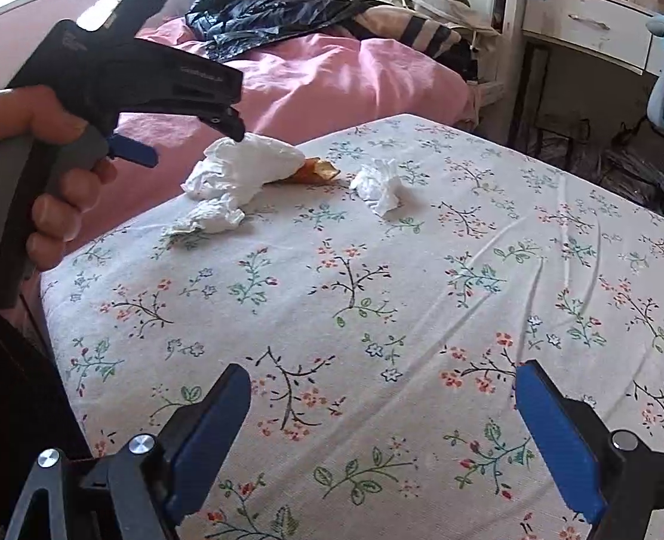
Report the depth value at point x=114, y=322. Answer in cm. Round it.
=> 19 cm
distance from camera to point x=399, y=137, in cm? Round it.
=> 40 cm
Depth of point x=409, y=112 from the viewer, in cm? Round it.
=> 52 cm
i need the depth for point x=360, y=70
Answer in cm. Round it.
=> 55 cm
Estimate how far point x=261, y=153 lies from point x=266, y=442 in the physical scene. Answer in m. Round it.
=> 0.23 m
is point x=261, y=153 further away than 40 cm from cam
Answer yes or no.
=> no
